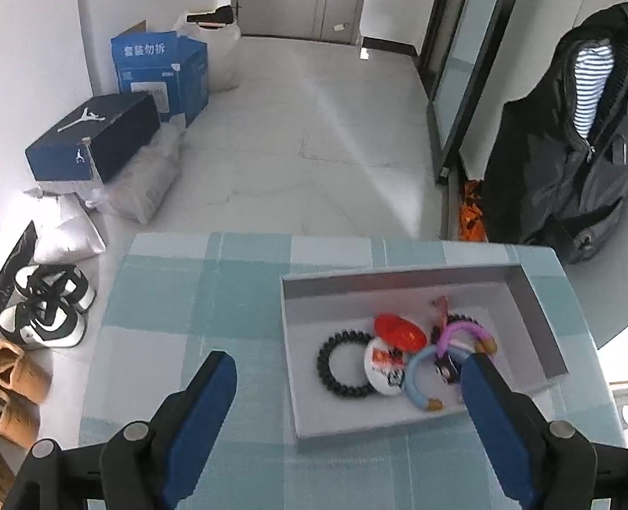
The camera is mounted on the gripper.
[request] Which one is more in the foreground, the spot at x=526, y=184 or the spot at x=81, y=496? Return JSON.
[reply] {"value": "spot at x=81, y=496"}
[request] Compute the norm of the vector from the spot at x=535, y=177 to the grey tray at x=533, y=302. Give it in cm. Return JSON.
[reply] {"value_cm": 27.9}
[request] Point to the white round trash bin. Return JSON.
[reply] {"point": null}
